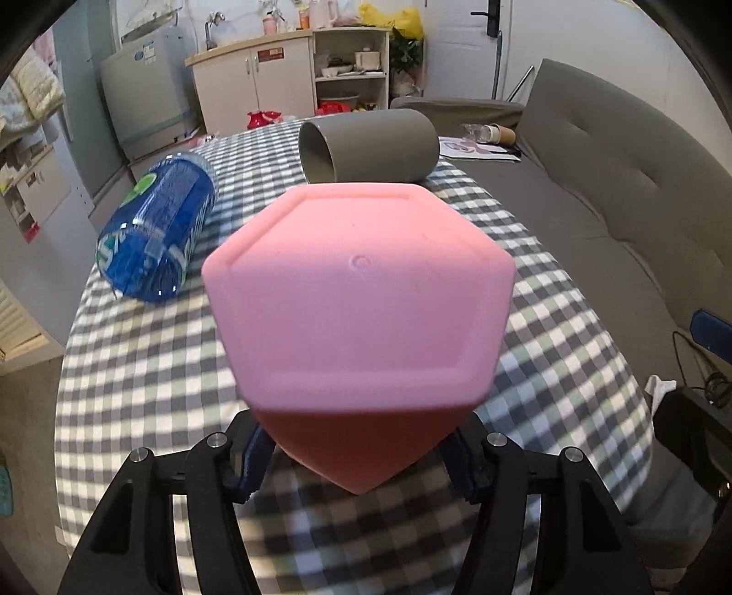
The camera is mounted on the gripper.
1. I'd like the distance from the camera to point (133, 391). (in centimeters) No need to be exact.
Approximately 12 cm.
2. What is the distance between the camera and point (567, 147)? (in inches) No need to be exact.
Depth: 24 in.
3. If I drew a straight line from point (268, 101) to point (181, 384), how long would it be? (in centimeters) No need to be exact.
Around 178 cm.
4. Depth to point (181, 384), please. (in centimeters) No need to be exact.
Approximately 13 cm.
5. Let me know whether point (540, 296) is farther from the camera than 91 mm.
yep
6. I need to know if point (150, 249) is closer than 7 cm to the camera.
nope
